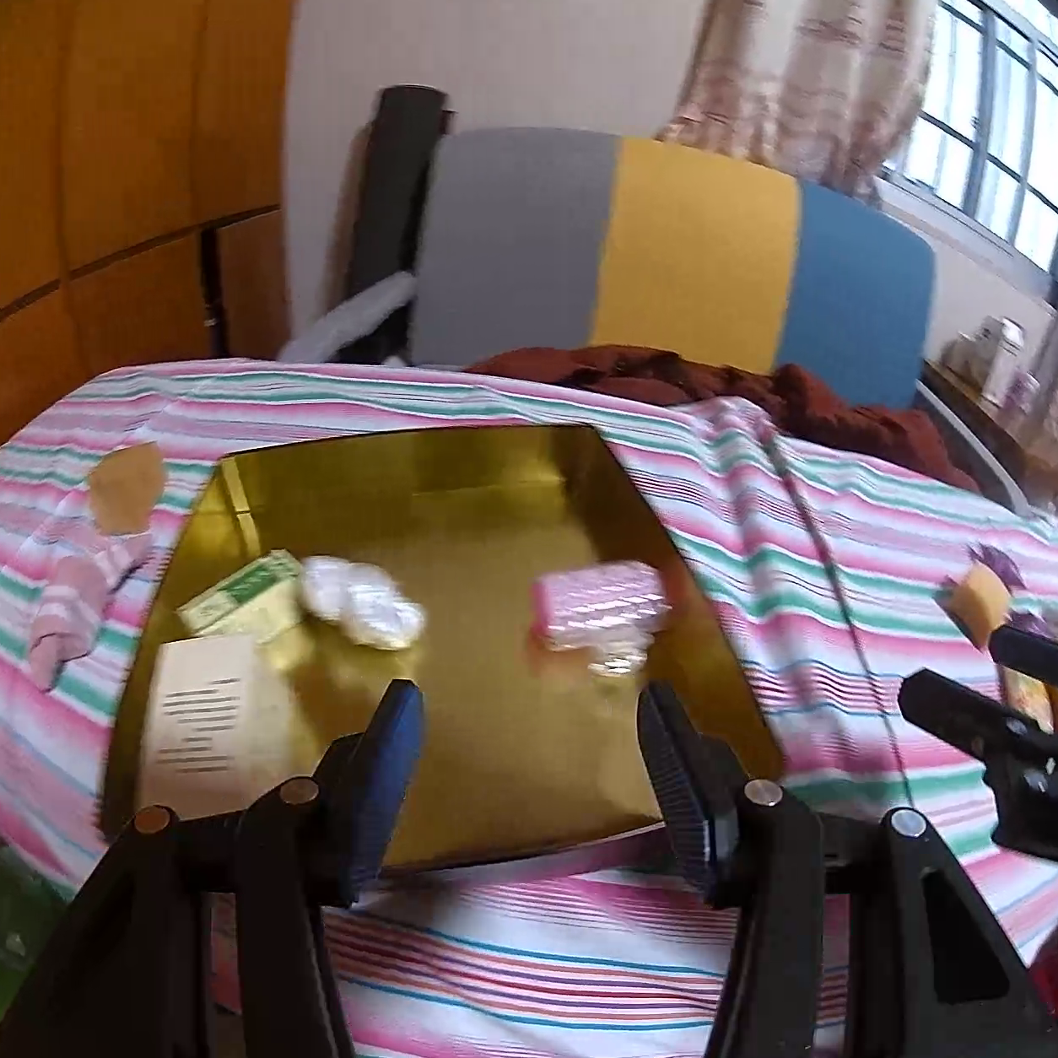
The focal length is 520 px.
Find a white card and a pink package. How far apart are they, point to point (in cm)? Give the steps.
White card: pixel (204, 723), depth ≈ 16.2 cm
Pink package: pixel (601, 605), depth ≈ 25.9 cm
Gap in the image plane ≈ 16.4 cm
Depth gap = 25.9 - 16.2 = 9.7 cm
Total distance = √(gap in the image plane² + depth gap²) = √(16.4² + 9.7²) = 19.1 cm
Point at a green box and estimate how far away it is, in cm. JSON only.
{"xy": [246, 596], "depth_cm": 24.2}
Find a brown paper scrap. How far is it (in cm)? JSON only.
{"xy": [128, 487], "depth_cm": 30.9}
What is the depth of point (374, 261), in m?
0.99
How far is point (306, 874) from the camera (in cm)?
6.0
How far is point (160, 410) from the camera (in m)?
0.45
